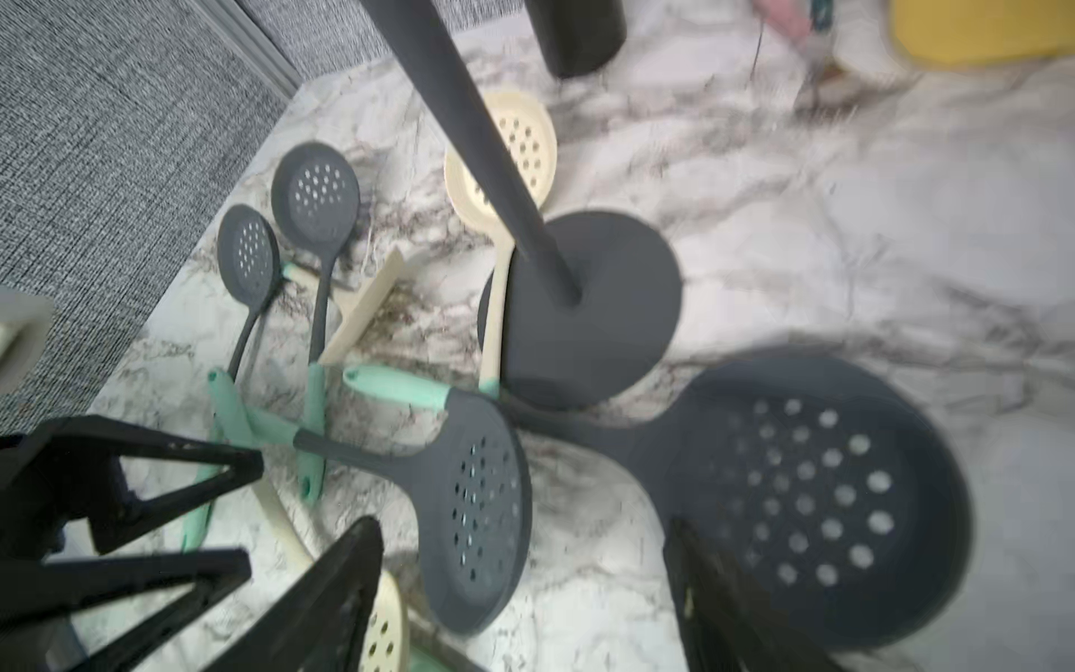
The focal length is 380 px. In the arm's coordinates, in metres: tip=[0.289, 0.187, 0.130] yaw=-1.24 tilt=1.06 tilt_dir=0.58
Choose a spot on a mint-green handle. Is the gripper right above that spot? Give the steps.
Mint-green handle: pixel (378, 381)
Spot straight below the gripper: (619, 558)
Gap right in the picture ≈ -0.156 m
Gap up in the picture ≈ 0.103 m
Picture right, in the arm's axes = (cos(yaw), sin(yaw)) = (cos(-1.24), sin(-1.24)) = (0.325, -0.946)
Picture up, in the arm's axes = (-sin(yaw), cos(yaw)) = (0.946, 0.325)
Move = gap right × picture right + gap up × picture up = -0.156 × (0.325, -0.946) + 0.103 × (0.946, 0.325) = (0.047, 0.181) m
Target = tip + move = (0.289, 0.187) + (0.047, 0.181) = (0.336, 0.368) m
Length of the move = √(0.047² + 0.181²) = 0.187 m
Lined up (within 0.02 m)? 0.187 ≥ 0.02, so no
